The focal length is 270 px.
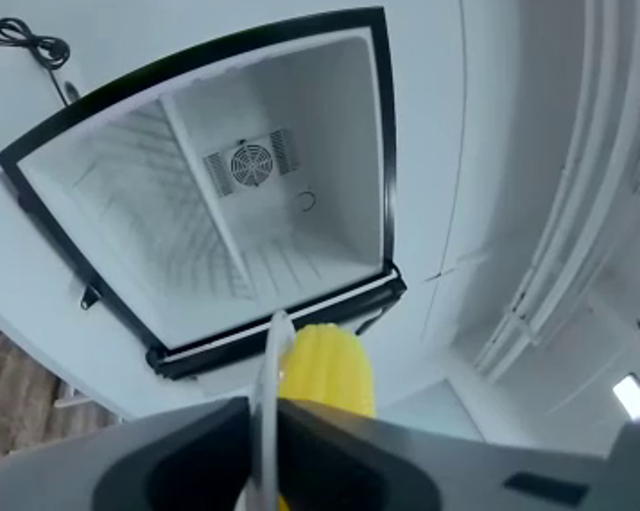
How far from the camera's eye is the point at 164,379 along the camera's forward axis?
428mm

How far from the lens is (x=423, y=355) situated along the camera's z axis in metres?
2.92

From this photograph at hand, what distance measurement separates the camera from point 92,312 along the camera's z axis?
29.5cm

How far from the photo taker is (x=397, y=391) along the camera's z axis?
2.82 meters

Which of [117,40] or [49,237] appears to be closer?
[49,237]

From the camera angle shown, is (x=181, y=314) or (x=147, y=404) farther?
(x=181, y=314)

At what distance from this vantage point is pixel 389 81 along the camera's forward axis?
0.30 metres

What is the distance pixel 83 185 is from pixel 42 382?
0.97m

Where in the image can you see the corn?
(327, 370)

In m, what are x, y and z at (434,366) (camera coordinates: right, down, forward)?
(1.337, 1.236, 2.924)

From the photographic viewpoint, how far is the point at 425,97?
42.60 inches

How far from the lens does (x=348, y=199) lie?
1.607 feet

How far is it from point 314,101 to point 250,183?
0.20 meters

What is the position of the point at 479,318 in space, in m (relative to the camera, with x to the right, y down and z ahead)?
(1.789, 0.669, 2.859)

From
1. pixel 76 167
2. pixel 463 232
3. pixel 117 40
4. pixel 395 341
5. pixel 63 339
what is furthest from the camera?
pixel 395 341

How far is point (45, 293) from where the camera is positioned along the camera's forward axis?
0.22 metres

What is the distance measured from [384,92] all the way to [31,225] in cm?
46.9

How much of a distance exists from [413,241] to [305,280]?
1263mm
